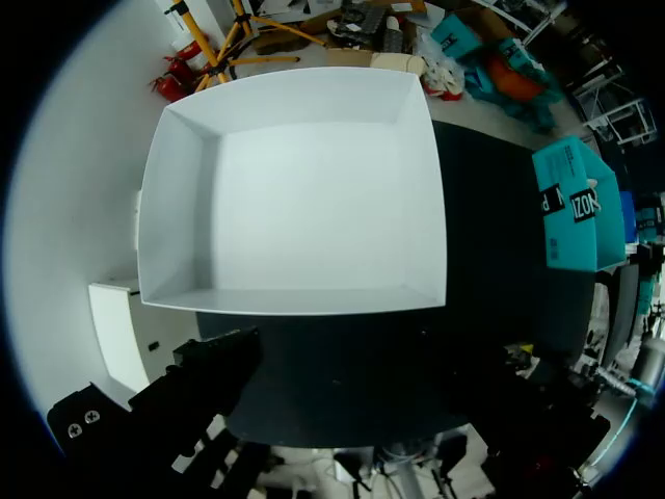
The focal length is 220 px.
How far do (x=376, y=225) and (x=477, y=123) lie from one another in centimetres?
148.6

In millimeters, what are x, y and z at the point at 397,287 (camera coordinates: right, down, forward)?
(91, 50, 333)

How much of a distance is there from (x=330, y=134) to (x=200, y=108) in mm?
229

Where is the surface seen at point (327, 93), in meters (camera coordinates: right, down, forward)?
(-0.016, -0.234, 0.253)

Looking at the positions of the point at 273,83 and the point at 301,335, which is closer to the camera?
the point at 273,83

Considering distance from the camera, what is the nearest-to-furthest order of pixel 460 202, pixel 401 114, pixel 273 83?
pixel 273 83 < pixel 401 114 < pixel 460 202

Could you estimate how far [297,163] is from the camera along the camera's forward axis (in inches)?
13.36

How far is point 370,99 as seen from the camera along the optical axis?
0.880 ft

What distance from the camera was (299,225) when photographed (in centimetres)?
34.2

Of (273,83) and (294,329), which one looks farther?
(294,329)

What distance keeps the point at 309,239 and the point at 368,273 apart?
108 millimetres

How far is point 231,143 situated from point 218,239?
18.1cm

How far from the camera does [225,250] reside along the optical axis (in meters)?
0.34

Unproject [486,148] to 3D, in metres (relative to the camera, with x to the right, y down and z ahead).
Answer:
(0.314, -0.228, 0.347)

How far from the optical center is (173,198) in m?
0.27

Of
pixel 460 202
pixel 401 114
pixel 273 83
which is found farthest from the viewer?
pixel 460 202

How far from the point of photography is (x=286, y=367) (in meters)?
0.34

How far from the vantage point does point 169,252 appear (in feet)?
0.89

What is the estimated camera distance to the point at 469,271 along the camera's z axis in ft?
1.14

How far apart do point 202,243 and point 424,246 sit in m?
0.36

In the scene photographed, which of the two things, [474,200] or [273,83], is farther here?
[474,200]

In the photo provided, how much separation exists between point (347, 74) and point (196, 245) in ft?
1.20

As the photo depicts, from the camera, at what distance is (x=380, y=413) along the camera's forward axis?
0.35 metres
